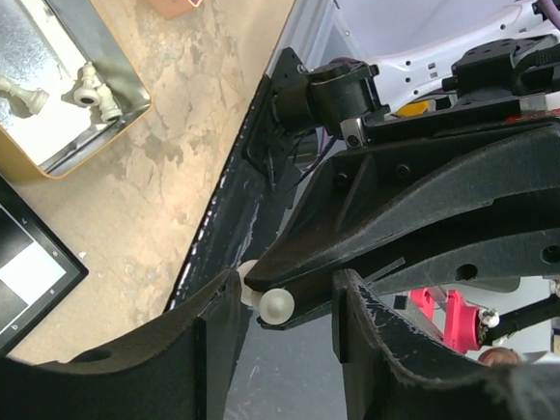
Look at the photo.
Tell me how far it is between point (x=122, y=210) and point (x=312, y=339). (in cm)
about 34.2 cm

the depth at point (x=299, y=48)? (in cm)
about 62.8 cm

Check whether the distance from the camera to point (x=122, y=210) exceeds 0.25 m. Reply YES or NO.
YES

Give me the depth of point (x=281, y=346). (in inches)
about 21.3 in

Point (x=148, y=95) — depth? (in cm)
about 35.8 cm

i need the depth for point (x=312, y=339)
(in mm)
about 600 mm

